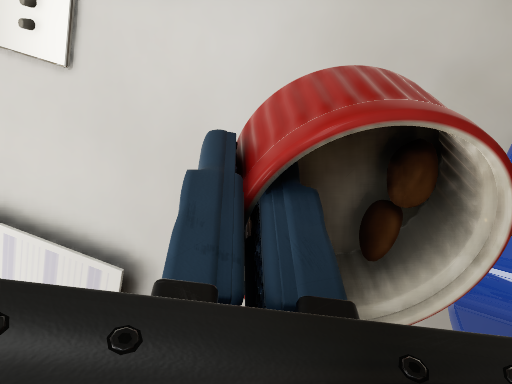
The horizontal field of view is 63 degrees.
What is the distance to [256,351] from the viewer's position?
61 mm

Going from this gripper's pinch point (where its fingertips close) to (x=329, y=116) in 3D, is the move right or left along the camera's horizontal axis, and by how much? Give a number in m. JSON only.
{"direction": "right", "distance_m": 0.024}

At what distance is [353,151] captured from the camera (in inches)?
6.10

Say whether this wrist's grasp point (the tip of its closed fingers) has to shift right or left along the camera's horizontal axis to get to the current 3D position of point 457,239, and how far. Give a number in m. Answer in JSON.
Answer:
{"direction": "right", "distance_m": 0.076}

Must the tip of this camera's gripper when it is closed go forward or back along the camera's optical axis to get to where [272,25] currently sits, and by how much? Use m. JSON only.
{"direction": "forward", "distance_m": 0.229}

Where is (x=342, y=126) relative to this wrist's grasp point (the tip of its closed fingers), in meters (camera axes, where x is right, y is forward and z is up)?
(0.026, -0.047, 0.008)

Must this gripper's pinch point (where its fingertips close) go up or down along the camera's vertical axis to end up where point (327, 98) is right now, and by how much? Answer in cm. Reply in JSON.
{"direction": "up", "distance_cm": 1.9}

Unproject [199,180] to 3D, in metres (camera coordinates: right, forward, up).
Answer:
(-0.015, 0.114, 0.003)

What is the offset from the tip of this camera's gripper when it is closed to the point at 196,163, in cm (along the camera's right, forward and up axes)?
(-5.8, 28.7, 2.1)

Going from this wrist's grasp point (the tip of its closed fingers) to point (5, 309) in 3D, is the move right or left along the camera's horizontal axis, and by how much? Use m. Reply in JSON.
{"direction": "left", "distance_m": 0.031}

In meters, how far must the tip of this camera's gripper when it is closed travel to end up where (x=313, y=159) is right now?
0.026

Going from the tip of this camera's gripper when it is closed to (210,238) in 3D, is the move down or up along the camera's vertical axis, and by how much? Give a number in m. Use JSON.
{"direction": "down", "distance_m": 0.019}

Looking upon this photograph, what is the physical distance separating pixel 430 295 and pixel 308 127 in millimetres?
86

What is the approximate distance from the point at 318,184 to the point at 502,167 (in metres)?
0.063

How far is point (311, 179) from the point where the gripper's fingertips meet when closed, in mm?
27

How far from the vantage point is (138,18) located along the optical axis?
16.13 inches

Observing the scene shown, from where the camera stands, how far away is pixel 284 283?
8.9 cm

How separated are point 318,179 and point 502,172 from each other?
6.2cm

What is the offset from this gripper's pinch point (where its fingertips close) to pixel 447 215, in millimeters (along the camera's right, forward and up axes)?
(76, 4, -17)

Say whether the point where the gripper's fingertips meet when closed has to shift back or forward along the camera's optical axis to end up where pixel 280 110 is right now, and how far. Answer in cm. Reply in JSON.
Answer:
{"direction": "back", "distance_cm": 2.0}
